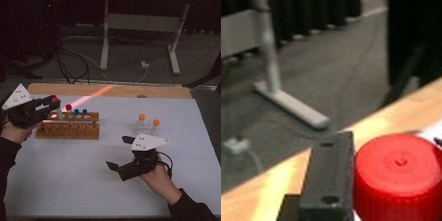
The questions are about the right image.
**Which one's nearer, point (359, 25) or the red cap located at (399, 185)?**
the red cap located at (399, 185)

**Which one's nearer, point (336, 211) or point (316, 76)?**
point (336, 211)

**Which one's nearer, point (439, 119) or point (223, 88)?**
point (439, 119)

**If I'm looking through this camera, how far away is point (308, 43)?**
roughly 2.56 metres

**What's the distance to point (338, 13) from the camera position?**
roughly 2.67 metres

**How much is the distance from point (439, 119) to the red cap located at (399, 185)?**
roughly 0.54 metres

